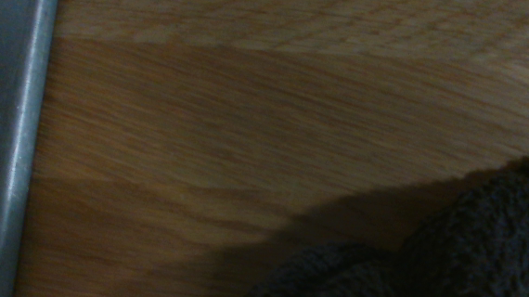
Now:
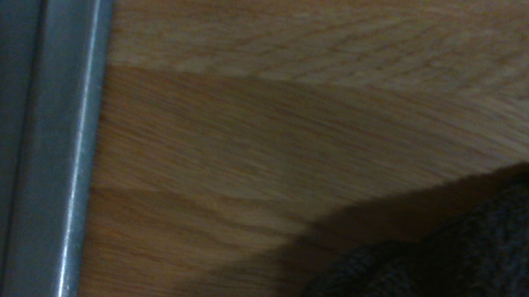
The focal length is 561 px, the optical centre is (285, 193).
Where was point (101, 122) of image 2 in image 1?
[48, 102]
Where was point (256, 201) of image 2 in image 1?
[230, 192]
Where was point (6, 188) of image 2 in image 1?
out of view
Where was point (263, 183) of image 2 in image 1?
[238, 170]
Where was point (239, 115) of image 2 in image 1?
[210, 91]
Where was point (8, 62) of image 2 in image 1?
out of view
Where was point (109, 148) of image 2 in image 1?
[56, 132]
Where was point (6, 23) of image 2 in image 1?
out of view
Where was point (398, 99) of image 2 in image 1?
[398, 68]
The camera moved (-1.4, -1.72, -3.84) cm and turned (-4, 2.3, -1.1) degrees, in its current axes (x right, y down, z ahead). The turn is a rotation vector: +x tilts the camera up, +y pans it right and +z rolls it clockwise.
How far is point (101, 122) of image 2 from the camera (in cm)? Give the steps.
Same point in image 1: (48, 102)
Lens distortion: small
Corrected for the turn = (48, 102) rotated by (4, -2.3, 1.1) degrees = (20, 54)
Parallax in x = 20 − 101 = -81 px
Pixels from centre = 20 − 285 = -265 px
Depth = (focal length × move right − pixels from centre × move ahead) ÷ parallax = (561 × (-1.4) − (-265) × (-3.84)) ÷ (-81) = (-785.4 − 1017.6) ÷ (-81) = -1803 ÷ (-81) = 22.3 cm
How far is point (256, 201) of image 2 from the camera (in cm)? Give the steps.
Same point in image 1: (230, 192)
Lens distortion: small
Corrected for the turn = (230, 192) rotated by (4, -2.3, 1.1) degrees = (207, 151)
Parallax in y = 151 − 201 = -50 px
Pixels from centre = 151 − 193 = -42 px
Depth = (focal length × move down − pixels from centre × move ahead) ÷ parallax = (561 × (-1.72) − (-42) × (-3.84)) ÷ (-50) = (-964.92 − 161.28) ÷ (-50) = -1126.2 ÷ (-50) = 22.5 cm
